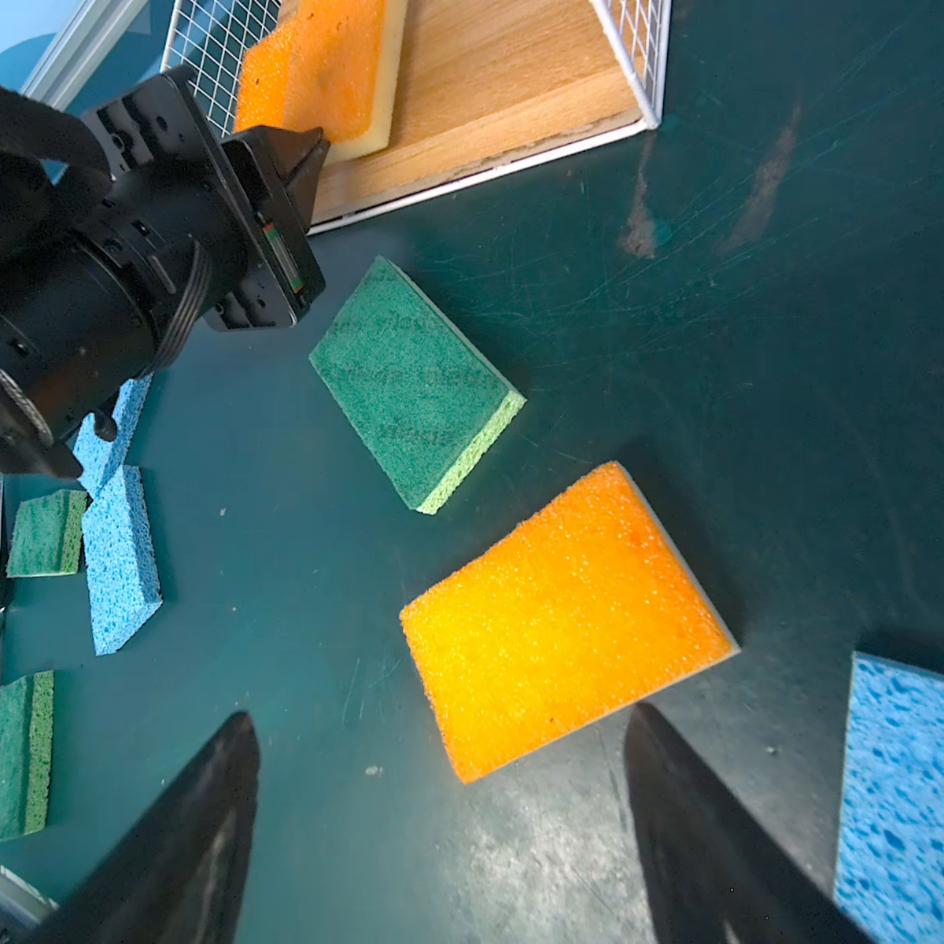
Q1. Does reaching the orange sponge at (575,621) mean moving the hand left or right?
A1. For the orange sponge at (575,621), it's right.

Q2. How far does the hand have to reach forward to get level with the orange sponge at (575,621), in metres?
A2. 0.085 m from the fingertips.

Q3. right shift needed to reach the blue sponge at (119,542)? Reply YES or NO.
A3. NO.

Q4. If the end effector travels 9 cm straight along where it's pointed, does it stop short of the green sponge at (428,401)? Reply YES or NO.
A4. YES.

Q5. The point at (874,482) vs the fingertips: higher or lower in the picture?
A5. In the picture, the point at (874,482) appears higher than the fingertips.

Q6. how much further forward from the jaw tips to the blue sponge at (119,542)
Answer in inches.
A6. Close to 11.0 in.

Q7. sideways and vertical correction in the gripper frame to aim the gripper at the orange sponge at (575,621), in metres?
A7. You'd move 0.053 m right and 0.053 m down.

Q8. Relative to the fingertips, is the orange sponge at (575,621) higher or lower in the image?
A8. In the image, the orange sponge at (575,621) appears higher than the fingertips.

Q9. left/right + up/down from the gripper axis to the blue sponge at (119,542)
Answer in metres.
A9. Move 0.248 m left and 0.166 m down.

